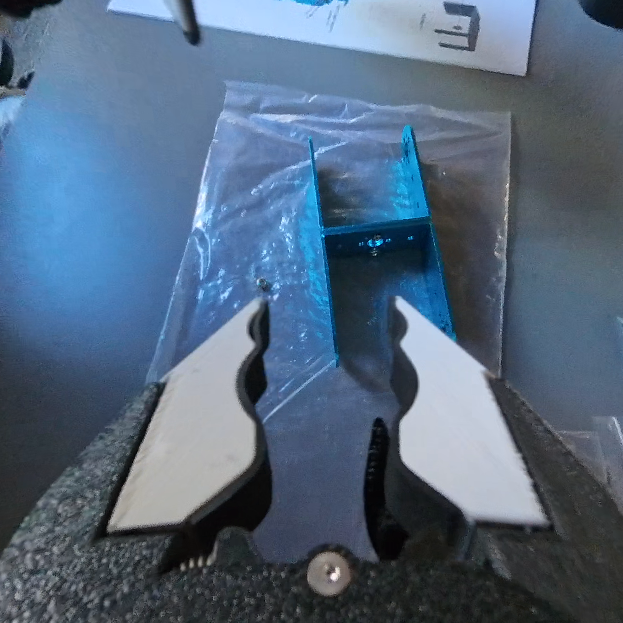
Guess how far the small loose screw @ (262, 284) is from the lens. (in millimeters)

205

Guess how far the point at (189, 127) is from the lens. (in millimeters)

245

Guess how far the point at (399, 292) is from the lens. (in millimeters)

197

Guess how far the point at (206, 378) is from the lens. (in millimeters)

94

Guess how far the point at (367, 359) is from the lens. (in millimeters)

186

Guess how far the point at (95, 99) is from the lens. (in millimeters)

257

